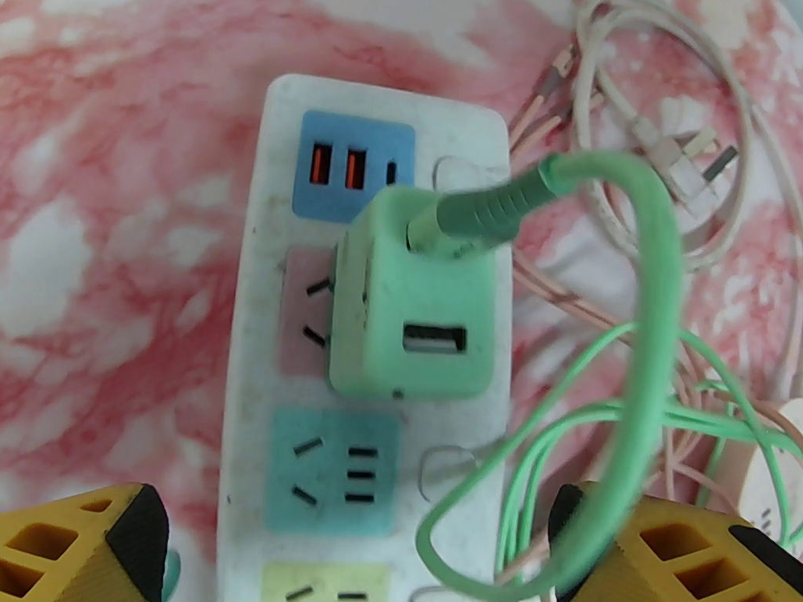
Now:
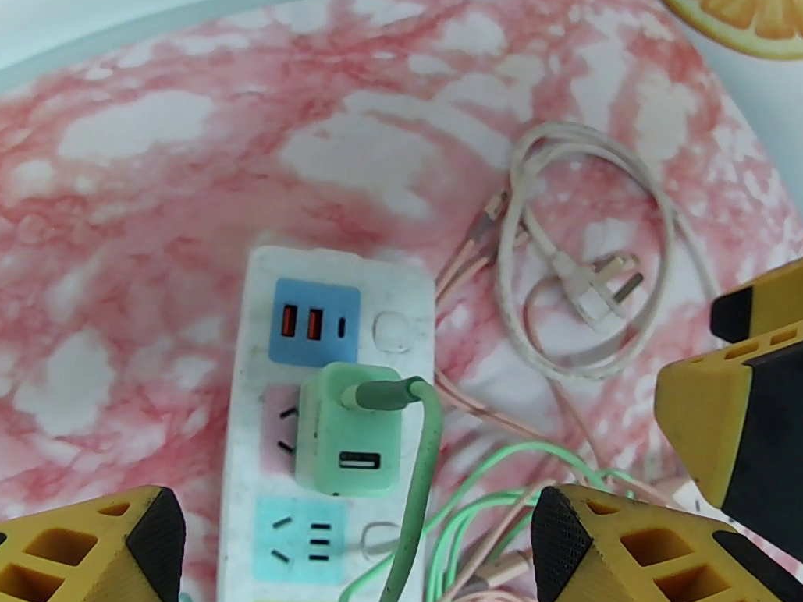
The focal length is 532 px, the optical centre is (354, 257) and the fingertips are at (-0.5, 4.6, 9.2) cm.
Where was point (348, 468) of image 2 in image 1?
[416, 351]
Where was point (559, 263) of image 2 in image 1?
[642, 129]
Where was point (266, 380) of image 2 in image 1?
[288, 242]
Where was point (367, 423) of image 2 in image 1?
[445, 276]
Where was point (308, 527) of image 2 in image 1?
[345, 453]
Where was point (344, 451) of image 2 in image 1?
[411, 322]
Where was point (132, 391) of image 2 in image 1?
[112, 274]
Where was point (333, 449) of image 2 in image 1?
[394, 319]
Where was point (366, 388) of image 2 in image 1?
[453, 202]
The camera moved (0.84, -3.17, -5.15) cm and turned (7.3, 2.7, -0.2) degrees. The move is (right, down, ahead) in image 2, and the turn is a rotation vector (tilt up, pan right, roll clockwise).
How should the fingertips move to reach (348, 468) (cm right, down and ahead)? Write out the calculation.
Same point in image 1: (416, 351)
Lens distortion: too large to triangulate
Depth ≈ 14.2 cm
Right of the camera ≈ -0.2 cm
Down from the camera ≈ 6.0 cm
From the fingertips = (right, down, depth) - fingertips = (-0.2, 6.0, 14.2) - (-0.5, 4.6, 9.2) = (0.3, 1.4, 5.0) cm
If I closed now, would that point be between the fingertips? no
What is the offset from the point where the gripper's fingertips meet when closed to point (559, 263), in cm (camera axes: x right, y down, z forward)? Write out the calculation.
Same point in image 1: (642, 129)
Lens distortion: too large to triangulate
Depth ≈ 26.0 cm
Right of the camera ≈ 10.6 cm
Down from the camera ≈ 0.3 cm
From the fingertips = (right, down, depth) - fingertips = (10.6, 0.3, 26.0) - (-0.5, 4.6, 9.2) = (11.1, -4.3, 16.8) cm
If I closed now, would that point be between the fingertips? no
